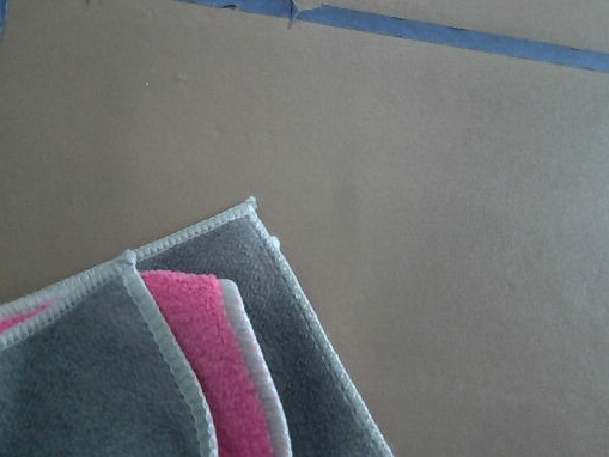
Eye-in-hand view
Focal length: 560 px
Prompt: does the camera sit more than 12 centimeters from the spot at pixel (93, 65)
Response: yes

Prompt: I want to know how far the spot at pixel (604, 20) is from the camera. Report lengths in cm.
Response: 28.5 centimeters

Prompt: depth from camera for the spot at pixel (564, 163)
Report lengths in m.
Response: 0.266 meters

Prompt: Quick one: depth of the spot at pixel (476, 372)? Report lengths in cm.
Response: 23.9 centimeters

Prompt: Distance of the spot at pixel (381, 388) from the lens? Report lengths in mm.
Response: 230 millimeters

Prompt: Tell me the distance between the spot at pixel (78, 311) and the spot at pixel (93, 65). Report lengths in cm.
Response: 10.5 centimeters

